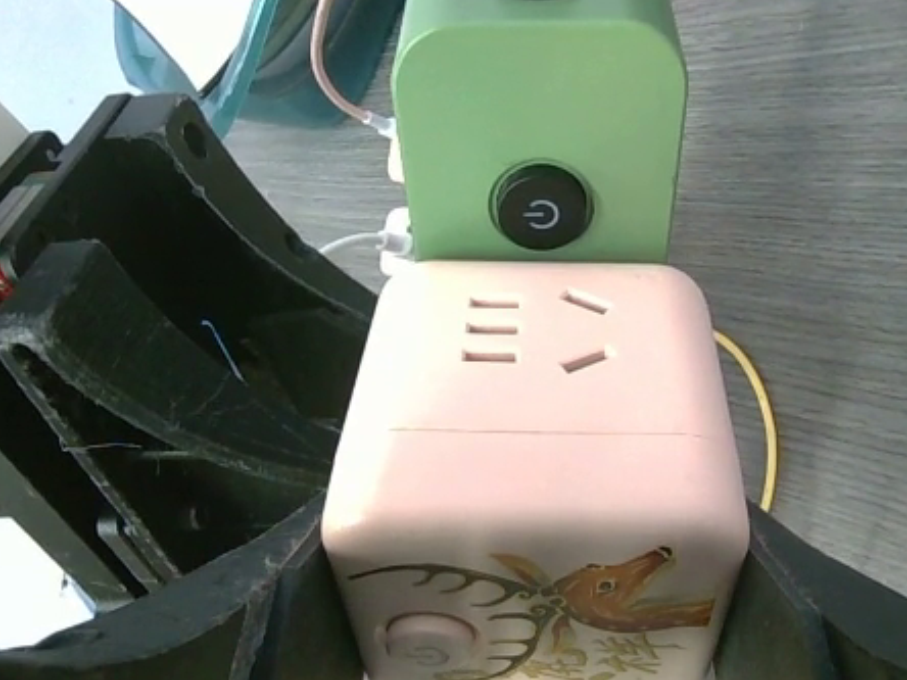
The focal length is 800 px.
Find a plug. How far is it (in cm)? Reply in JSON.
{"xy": [536, 513], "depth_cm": 10.0}
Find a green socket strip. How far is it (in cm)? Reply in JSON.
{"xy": [540, 107], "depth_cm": 12.1}
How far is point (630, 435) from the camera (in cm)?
10.7
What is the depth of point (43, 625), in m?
0.809
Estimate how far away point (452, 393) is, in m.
0.112
